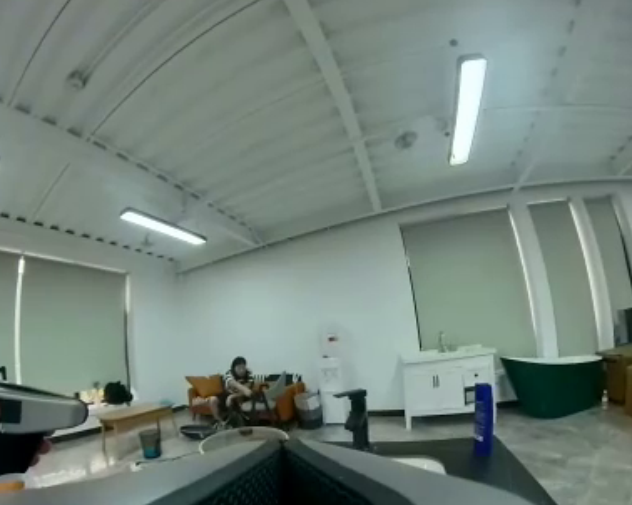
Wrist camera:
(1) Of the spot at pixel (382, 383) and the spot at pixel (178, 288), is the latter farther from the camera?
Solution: Yes
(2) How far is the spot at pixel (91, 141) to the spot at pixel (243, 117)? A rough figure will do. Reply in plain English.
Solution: The spot at pixel (243, 117) lies at a distance from the spot at pixel (91, 141) of about 4 feet.
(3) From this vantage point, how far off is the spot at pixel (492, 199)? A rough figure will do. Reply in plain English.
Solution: The depth of the spot at pixel (492, 199) is 10 feet.
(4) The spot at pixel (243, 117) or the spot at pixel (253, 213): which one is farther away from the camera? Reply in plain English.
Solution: Between the spot at pixel (243, 117) and the spot at pixel (253, 213), the greater distance from the camera belongs to the spot at pixel (253, 213).
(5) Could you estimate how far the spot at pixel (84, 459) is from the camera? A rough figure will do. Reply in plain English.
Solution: Measured from the camera, the spot at pixel (84, 459) is 4 feet away.
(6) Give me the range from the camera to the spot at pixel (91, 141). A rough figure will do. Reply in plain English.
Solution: The photo places the spot at pixel (91, 141) at a depth of 5 feet.
